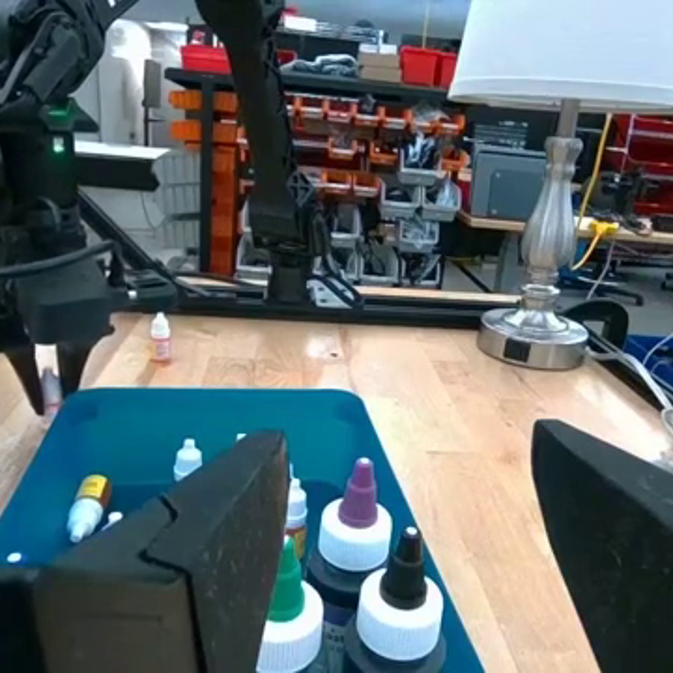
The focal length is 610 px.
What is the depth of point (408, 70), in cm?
207.9
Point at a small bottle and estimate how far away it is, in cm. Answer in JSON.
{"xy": [92, 501], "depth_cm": 35.4}
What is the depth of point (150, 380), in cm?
56.7
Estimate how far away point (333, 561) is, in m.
0.227
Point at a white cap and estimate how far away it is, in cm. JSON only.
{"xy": [399, 632], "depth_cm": 18.8}
